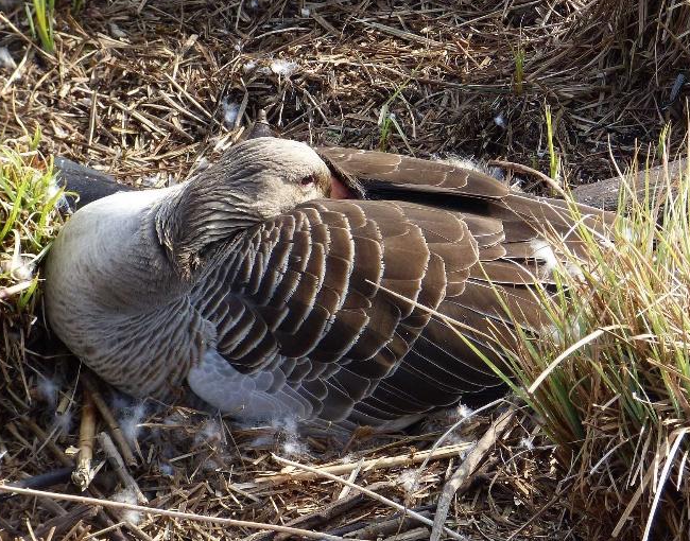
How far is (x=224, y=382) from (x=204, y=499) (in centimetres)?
49

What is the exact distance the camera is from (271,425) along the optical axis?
405 cm

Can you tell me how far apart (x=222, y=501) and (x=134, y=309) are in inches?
36.9

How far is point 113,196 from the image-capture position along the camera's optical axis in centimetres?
438

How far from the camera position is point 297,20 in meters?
5.65

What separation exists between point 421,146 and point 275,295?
153 cm

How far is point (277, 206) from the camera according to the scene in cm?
431

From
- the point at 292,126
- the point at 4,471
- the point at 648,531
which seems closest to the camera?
the point at 648,531

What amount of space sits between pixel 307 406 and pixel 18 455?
1.11 metres

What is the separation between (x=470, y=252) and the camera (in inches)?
155

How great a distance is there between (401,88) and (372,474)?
7.38 feet

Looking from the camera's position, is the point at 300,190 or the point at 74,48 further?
the point at 74,48

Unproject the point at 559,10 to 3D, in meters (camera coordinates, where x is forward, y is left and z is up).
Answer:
(5.60, -1.15, 1.39)

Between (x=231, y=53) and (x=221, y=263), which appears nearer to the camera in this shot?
(x=221, y=263)

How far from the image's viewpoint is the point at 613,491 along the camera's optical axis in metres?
2.53

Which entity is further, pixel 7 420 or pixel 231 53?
pixel 231 53

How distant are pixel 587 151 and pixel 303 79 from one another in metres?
1.48

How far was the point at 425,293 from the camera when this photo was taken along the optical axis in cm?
382

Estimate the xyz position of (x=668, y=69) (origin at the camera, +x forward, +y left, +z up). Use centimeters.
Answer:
(497, -154, 96)

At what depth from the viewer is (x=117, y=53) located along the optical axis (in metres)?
5.46

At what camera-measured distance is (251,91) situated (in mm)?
5358

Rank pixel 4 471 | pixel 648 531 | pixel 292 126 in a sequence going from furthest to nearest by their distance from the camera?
pixel 292 126 → pixel 4 471 → pixel 648 531

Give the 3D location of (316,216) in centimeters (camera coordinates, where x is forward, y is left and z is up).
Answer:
(410, 11, 21)
